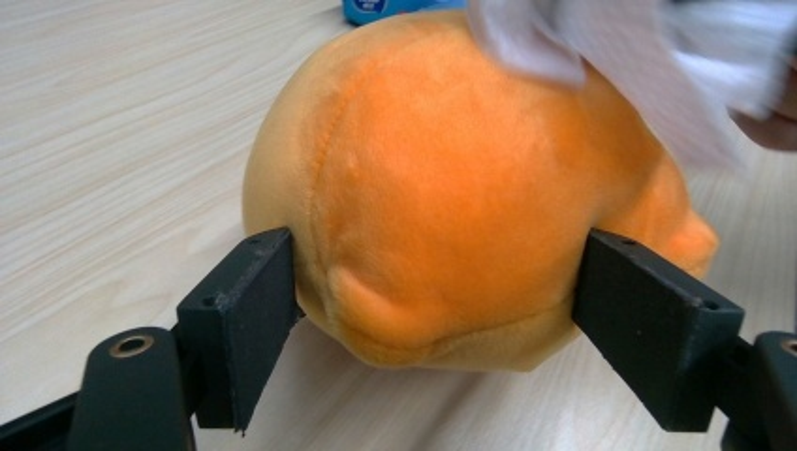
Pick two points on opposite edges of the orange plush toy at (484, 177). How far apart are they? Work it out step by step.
Real span ≈ 8.5 cm
Edges: (295, 285), (623, 98)
Span in the image = √((623 − 295)² + (285 − 98)²) = 378 px
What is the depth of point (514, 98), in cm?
8.4
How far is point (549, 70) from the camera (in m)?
0.09
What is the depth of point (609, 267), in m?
0.09
